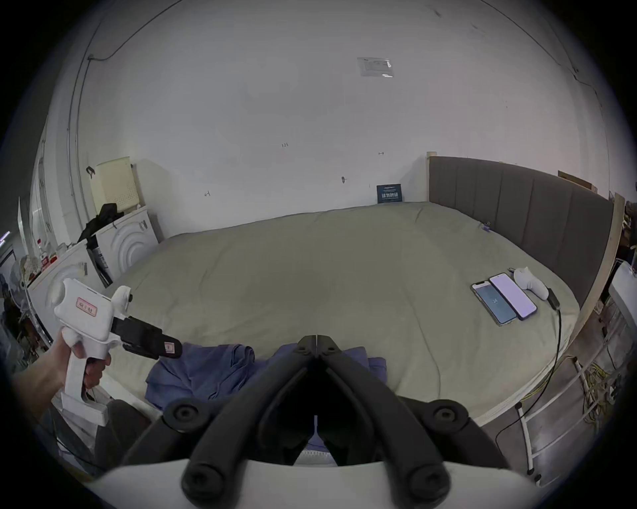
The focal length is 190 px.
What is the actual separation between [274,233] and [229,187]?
1.989ft

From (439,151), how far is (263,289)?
1.409 m

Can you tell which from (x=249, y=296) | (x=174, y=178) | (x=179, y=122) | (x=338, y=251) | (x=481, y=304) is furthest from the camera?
(x=174, y=178)

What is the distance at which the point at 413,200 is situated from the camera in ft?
3.946

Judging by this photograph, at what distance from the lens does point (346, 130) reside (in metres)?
1.008

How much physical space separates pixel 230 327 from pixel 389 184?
1218mm

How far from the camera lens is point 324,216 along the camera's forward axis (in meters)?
1.040

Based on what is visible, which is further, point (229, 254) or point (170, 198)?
point (170, 198)

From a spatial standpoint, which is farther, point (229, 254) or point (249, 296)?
point (229, 254)

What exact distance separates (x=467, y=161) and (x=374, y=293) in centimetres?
80.4

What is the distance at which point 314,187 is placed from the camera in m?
1.181

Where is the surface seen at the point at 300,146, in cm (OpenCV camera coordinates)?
(-11.2, -68.4, 105.8)

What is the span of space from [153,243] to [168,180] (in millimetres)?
528

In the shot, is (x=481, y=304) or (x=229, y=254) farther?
(x=229, y=254)

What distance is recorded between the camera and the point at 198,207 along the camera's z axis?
48.17 inches

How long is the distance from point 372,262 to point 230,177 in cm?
111.4

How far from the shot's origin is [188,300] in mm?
485

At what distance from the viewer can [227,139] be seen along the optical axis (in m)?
1.009

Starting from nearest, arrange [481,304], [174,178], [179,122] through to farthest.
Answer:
[481,304], [179,122], [174,178]

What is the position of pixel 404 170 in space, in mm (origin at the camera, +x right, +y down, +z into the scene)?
(580, -570, 1113)

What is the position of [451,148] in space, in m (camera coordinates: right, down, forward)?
(0.964, -0.772, 1.007)

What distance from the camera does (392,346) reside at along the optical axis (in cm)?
29.9

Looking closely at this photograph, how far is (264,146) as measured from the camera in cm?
105.2
